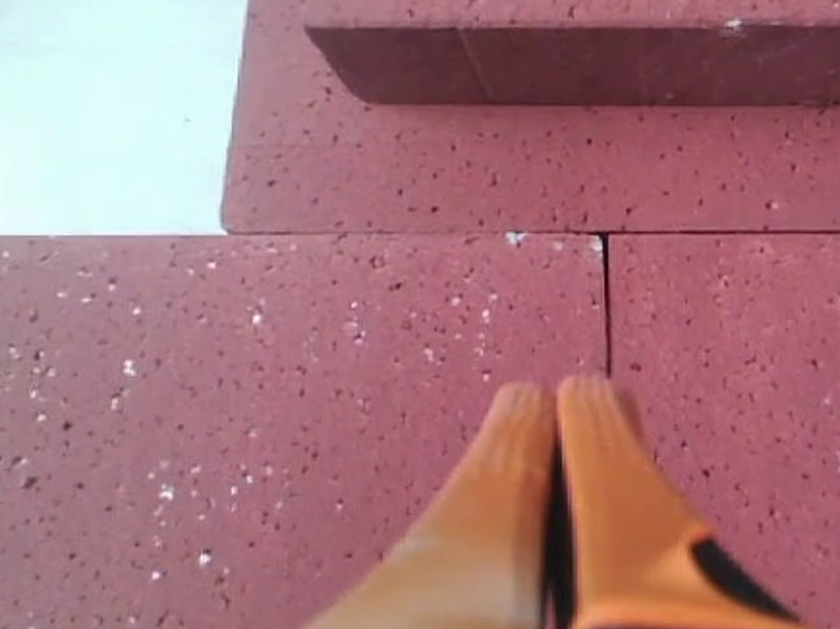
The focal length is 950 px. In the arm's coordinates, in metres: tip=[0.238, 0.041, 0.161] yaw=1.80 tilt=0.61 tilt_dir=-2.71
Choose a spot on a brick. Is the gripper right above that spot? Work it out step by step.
Brick: at (201, 427)
Where the gripper would land: (621, 444)
Gap right in the image ≈ -0.111 m
Gap up in the image ≈ 0.002 m
Image right, in the arm's axes = (cos(yaw), sin(yaw)) = (cos(1.80), sin(1.80)) = (-0.227, 0.974)
Image up, in the arm's axes = (-sin(yaw), cos(yaw)) = (-0.974, -0.227)
Move = gap right × image right + gap up × image up = -0.111 × (-0.227, 0.974) + 0.002 × (-0.974, -0.227) = (0.023, -0.109) m
New position = tip + move = (0.238, 0.041) + (0.023, -0.109) = (0.261, -0.068) m
Distance to move = √(0.023² + (-0.109)²) = 0.111 m
Lined up (within 0.02 m)? 0.111 ≥ 0.02, so no
